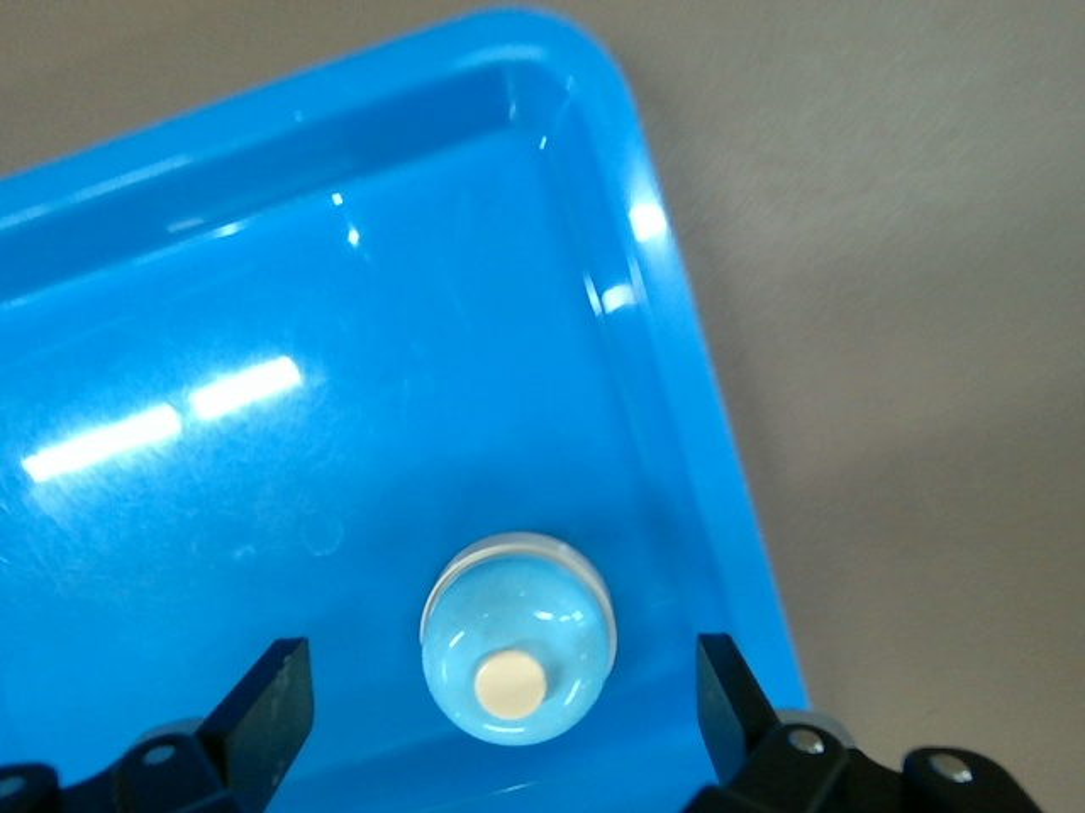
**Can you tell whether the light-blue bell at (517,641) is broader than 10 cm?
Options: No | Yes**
No

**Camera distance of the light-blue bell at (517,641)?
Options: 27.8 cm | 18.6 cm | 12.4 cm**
18.6 cm

